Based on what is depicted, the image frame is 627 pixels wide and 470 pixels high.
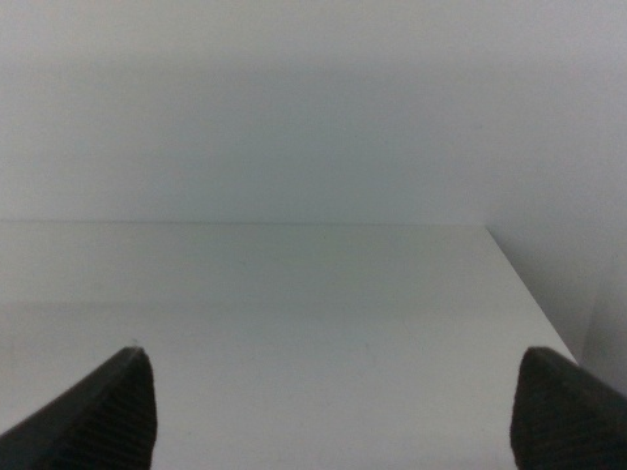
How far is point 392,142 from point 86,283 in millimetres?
340

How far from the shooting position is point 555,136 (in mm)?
638

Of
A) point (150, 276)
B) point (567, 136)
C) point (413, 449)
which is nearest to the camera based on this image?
point (413, 449)

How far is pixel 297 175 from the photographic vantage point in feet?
2.14

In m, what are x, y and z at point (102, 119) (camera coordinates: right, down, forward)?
(-0.221, -0.121, 0.618)

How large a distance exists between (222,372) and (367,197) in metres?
0.31

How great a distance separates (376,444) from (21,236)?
17.10 inches

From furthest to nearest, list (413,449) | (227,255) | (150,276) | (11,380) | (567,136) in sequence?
(567,136) → (227,255) → (150,276) → (11,380) → (413,449)

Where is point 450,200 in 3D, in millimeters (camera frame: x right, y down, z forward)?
(154, -39, 669)

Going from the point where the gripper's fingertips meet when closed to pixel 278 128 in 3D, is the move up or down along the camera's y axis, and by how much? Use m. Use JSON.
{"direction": "up", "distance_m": 0.145}

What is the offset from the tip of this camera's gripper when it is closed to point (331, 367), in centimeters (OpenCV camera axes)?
(0.8, 6.6, 31.6)

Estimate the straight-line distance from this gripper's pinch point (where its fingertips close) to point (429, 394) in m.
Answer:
0.31

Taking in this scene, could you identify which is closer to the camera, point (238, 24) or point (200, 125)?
point (238, 24)

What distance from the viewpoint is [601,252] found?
0.70 meters

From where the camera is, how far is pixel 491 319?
50.1cm

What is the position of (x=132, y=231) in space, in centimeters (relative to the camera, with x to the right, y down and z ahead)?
(-19.3, -0.3, 62.9)

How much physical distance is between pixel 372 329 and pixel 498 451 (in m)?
0.14

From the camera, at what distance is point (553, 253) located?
702 millimetres

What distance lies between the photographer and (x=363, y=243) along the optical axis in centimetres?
62.2

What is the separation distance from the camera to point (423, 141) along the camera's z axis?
63.8 centimetres

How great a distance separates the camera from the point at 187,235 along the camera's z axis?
62.3 centimetres

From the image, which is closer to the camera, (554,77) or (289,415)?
(289,415)

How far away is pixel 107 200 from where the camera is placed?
65.8cm

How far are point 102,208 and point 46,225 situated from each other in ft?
0.20

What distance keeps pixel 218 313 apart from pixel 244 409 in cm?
11.8

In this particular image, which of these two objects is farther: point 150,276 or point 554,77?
point 554,77

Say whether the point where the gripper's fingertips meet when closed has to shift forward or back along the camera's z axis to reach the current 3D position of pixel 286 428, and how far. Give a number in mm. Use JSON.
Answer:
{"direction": "forward", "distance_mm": 259}
